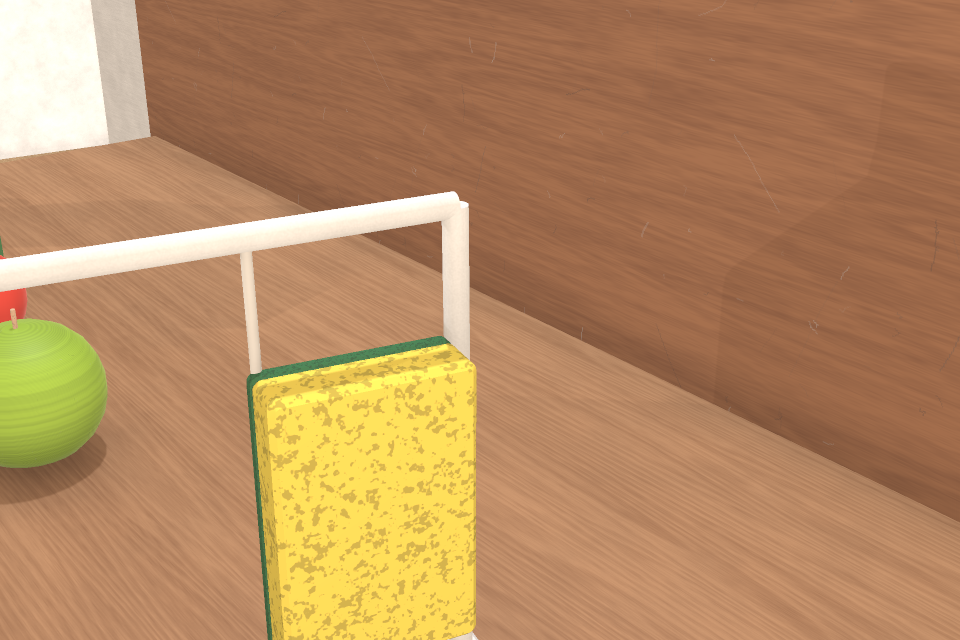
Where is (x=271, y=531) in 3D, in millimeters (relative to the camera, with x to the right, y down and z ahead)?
(-67, 68, 386)

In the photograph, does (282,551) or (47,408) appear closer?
(282,551)

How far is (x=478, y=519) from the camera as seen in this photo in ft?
1.924

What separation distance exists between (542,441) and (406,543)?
0.261 metres

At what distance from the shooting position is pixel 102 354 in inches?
29.94

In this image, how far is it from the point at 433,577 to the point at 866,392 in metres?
0.291

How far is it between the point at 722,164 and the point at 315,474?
0.349 m

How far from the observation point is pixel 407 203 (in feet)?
1.252

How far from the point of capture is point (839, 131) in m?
0.580

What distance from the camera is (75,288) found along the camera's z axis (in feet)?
2.828

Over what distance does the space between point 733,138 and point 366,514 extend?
0.336 meters

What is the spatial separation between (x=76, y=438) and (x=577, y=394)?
0.915 ft

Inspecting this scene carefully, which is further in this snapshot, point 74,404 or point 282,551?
point 74,404

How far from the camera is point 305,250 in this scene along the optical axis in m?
0.931

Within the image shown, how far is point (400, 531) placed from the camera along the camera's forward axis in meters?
0.399

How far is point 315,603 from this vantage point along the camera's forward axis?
1.294ft

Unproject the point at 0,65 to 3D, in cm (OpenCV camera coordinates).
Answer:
(-153.5, -81.5, 386.6)

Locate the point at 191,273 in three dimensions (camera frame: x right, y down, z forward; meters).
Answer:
(-0.212, -0.034, 0.888)

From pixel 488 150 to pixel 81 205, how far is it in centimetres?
41.8

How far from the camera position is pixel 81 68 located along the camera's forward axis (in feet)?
13.114

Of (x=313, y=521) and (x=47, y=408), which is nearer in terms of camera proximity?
(x=313, y=521)
